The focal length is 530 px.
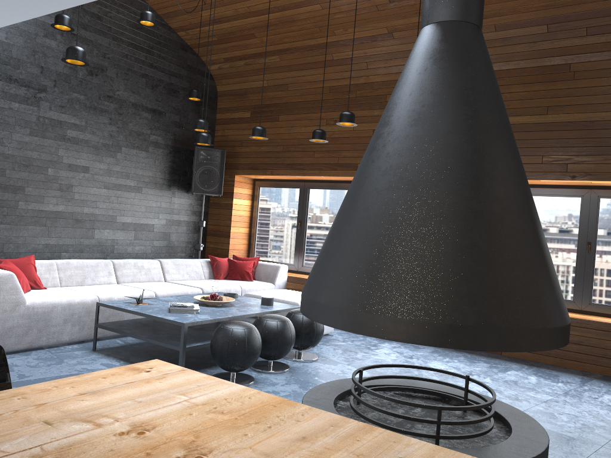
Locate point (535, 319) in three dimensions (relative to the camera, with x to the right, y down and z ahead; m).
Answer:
(0.85, 0.34, 1.96)

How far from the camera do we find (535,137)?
227 inches

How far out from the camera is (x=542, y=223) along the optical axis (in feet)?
20.1

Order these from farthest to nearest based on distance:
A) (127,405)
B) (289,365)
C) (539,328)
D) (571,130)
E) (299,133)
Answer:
(299,133) → (571,130) → (289,365) → (539,328) → (127,405)

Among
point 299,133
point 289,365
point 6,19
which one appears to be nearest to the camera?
point 6,19

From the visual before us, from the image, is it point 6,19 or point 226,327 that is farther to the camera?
point 226,327

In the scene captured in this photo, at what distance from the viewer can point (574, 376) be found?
16.9ft

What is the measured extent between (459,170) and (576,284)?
460cm

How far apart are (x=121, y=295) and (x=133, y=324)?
1.84ft

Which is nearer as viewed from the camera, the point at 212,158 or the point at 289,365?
the point at 289,365

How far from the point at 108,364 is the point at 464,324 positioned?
332 centimetres

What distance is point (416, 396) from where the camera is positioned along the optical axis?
2.82 m

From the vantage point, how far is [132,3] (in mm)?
7019

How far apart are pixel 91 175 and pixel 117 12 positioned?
214cm

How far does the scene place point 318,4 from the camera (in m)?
6.31

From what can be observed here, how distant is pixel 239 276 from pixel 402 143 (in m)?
5.28

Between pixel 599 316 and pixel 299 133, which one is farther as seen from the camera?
pixel 299 133

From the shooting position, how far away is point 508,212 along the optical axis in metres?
2.08

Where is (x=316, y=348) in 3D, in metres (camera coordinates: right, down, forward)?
(0.11, 1.25, 5.46)

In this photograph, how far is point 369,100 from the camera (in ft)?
22.8

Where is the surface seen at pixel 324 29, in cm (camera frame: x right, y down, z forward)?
(24, -251, 669)

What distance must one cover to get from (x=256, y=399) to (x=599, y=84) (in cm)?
541

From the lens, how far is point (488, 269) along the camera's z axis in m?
1.96
